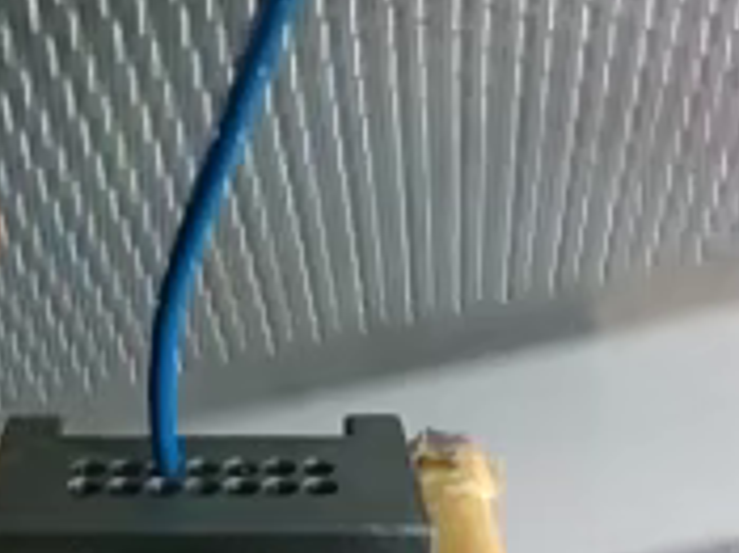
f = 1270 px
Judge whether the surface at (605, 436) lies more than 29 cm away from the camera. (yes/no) yes
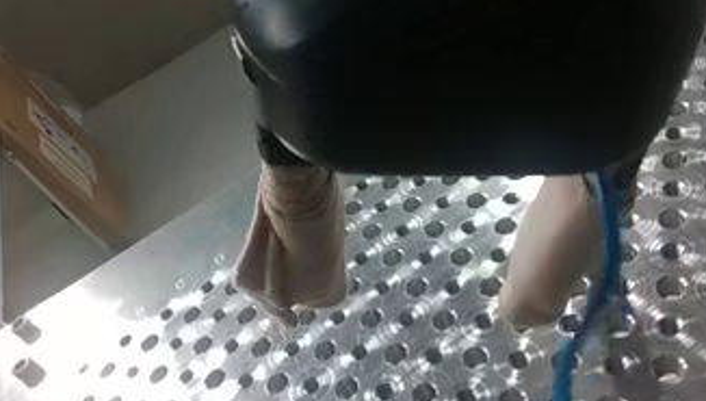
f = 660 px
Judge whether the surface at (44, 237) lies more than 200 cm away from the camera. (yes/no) no
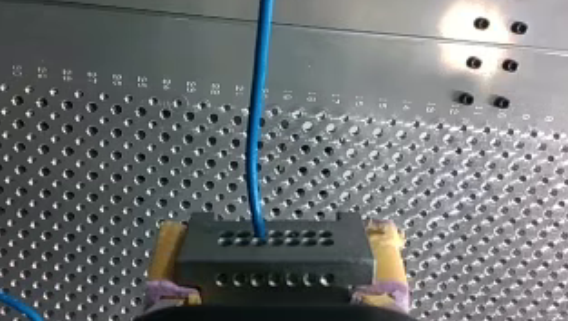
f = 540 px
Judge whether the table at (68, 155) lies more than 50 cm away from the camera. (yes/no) no
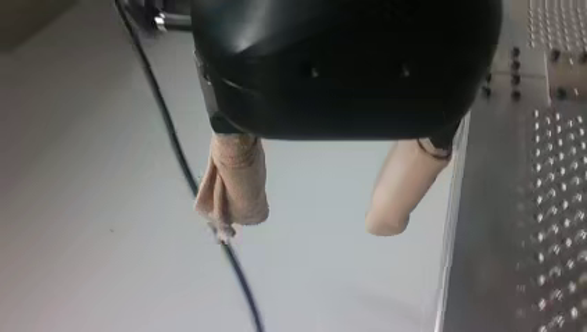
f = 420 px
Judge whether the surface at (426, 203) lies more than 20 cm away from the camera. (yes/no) yes
